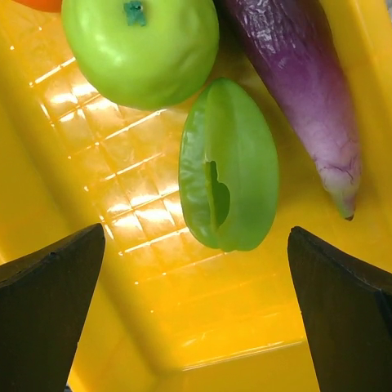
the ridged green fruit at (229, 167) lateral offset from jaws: Right: 2 centimetres.
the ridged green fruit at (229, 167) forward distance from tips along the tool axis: 4 centimetres.
